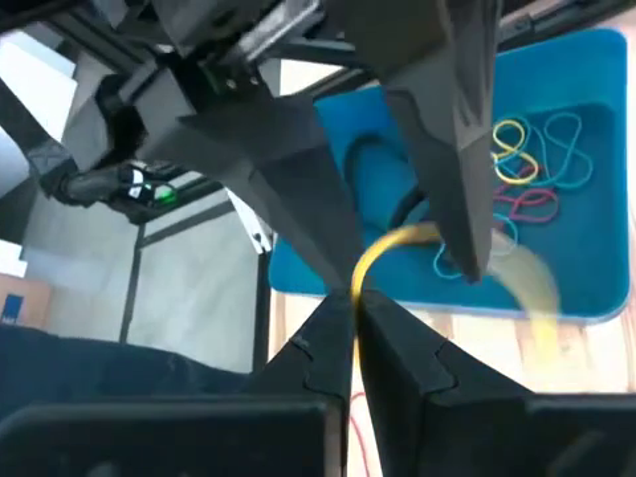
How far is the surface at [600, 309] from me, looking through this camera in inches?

10.7 in

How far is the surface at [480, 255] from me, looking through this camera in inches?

4.1 in

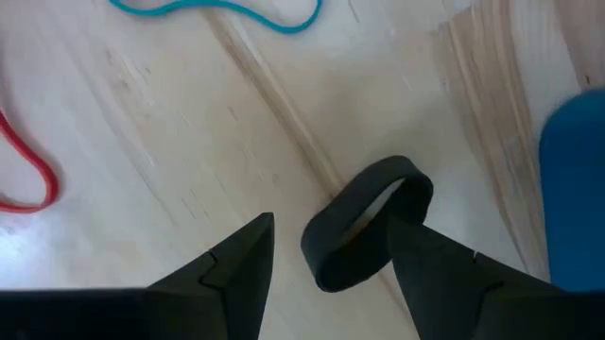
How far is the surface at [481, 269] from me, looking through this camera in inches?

2.6 in

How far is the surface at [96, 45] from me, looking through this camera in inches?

4.1 in

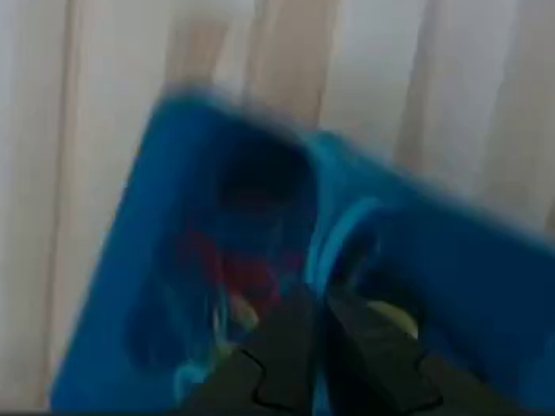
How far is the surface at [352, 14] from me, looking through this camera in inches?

10.5 in

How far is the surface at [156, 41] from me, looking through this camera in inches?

10.8 in

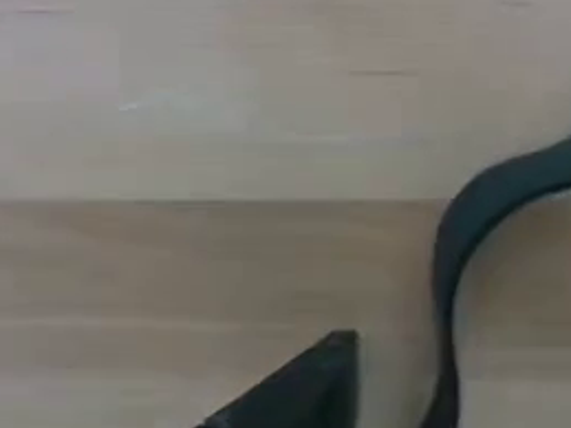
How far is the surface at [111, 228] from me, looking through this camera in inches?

4.0 in

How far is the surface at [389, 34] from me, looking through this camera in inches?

3.6 in

